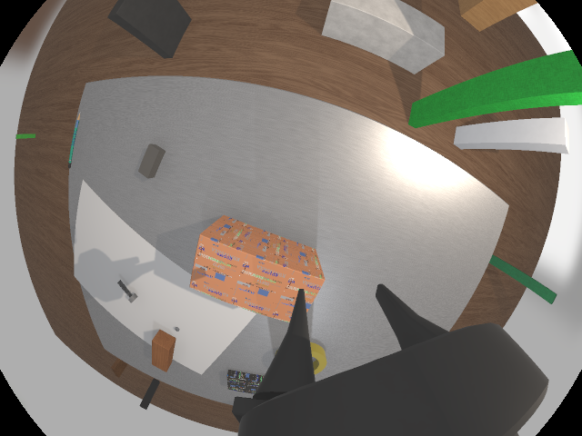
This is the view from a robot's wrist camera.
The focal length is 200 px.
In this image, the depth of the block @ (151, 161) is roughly 0.244 m.
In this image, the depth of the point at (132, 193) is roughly 0.274 m.
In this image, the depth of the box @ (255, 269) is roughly 0.209 m.
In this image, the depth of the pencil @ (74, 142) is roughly 0.236 m.
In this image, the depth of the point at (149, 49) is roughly 0.894 m.
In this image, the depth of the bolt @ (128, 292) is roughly 0.310 m.
